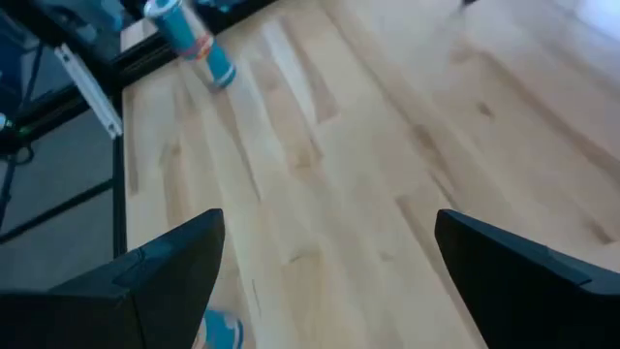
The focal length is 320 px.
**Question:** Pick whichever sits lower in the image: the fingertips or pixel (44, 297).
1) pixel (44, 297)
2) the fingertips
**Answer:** 1) pixel (44, 297)

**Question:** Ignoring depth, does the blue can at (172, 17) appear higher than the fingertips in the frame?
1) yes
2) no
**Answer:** 1) yes

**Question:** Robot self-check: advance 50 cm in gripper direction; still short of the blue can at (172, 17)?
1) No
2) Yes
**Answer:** 1) No

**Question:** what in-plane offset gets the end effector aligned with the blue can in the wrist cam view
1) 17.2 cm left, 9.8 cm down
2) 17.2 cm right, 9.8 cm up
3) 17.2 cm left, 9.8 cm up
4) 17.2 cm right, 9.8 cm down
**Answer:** 3) 17.2 cm left, 9.8 cm up

